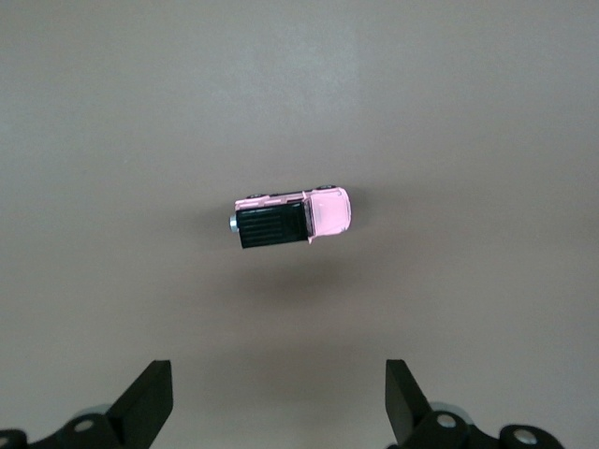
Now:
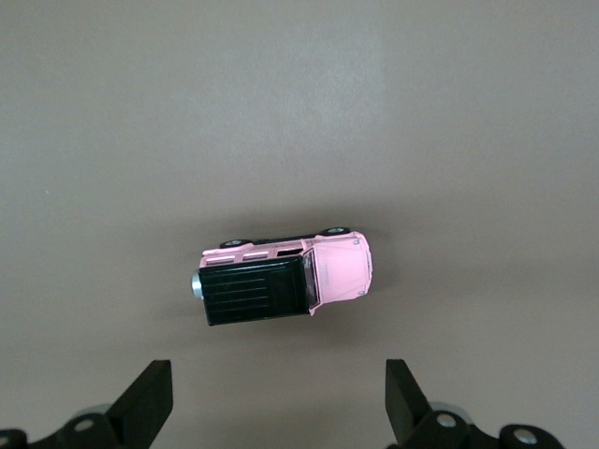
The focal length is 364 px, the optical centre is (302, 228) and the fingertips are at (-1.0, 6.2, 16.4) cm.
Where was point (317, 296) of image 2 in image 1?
[313, 230]
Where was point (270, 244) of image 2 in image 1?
[281, 196]
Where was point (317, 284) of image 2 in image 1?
[313, 222]
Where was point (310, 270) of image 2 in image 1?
[308, 212]
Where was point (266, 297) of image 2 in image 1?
[280, 229]
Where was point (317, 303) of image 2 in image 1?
[313, 235]
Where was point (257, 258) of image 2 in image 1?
[273, 204]
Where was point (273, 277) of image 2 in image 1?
[285, 216]
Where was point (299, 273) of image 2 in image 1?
[302, 214]
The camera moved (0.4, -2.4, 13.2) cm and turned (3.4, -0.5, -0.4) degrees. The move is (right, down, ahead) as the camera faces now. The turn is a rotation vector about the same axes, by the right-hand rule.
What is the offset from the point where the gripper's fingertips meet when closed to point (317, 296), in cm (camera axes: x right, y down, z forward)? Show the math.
In image 1: (313, 230)
Lens distortion: small
Without the rotation = (313, 230) rotated by (-3.4, 0.5, 0.4) degrees = (316, 252)
Disparity in y = 252 - 296 = -44 px
Pixels from centre = 252 - 228 = 24 px
Depth = (focal length * move down - pixels from centre * move ahead) / disparity = (364 * (-2.4) - 24 * 13.2) / (-44) = (-873.6 - 316.8) / (-44) = -1190.4 / (-44) = 27.1 cm
Right of the camera = (x - centre x) * depth / focal length = (317 - 302) * 27.1 / 364 = 1.1 cm
Down from the camera = (y - centre y) * depth / focal length = (296 - 228) * 27.1 / 364 = 5.1 cm
From the fingertips = (right, down, depth) - fingertips = (1.1, 5.1, 27.1) - (-1.0, 6.2, 16.4) = (2.1, -1.1, 10.7) cm
Is that point where the fingertips would close? no
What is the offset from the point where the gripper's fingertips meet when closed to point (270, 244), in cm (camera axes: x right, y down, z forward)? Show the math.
In image 1: (281, 196)
Lens distortion: small
Without the rotation = (281, 196) rotated by (-3.4, 0.5, 0.4) degrees = (284, 218)
Disparity in y = 218 - 244 = -26 px
Pixels from centre = 218 - 228 = -10 px
Depth = (focal length * move down - pixels from centre * move ahead) / disparity = (364 * (-2.4) - (-10) * 13.2) / (-26) = (-873.6 - (-132)) / (-26) = -741.6 / (-26) = 28.5 cm
Right of the camera = (x - centre x) * depth / focal length = (270 - 302) * 28.5 / 364 = -2.5 cm
Down from the camera = (y - centre y) * depth / focal length = (244 - 228) * 28.5 / 364 = 1.3 cm
From the fingertips = (right, down, depth) - fingertips = (-2.5, 1.3, 28.5) - (-1.0, 6.2, 16.4) = (-1.5, -4.9, 12.1) cm
Is that point where the fingertips would close? no
